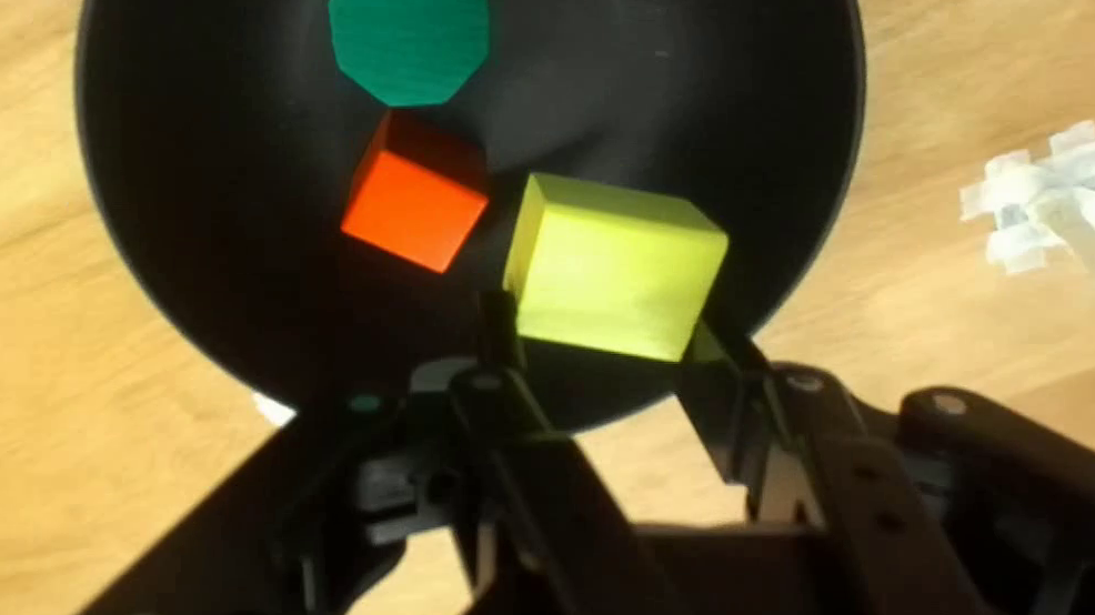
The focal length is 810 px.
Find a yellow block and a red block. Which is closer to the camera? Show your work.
Yellow block: pixel (609, 274), depth ≈ 15.3 cm
Red block: pixel (415, 212), depth ≈ 22.1 cm
Compare the depths: 15.3 < 22.1
Closer to the camera: yellow block
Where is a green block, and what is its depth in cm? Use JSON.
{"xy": [409, 31], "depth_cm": 18.9}
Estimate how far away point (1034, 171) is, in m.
0.251
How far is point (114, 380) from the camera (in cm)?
30.3
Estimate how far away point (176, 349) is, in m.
0.295
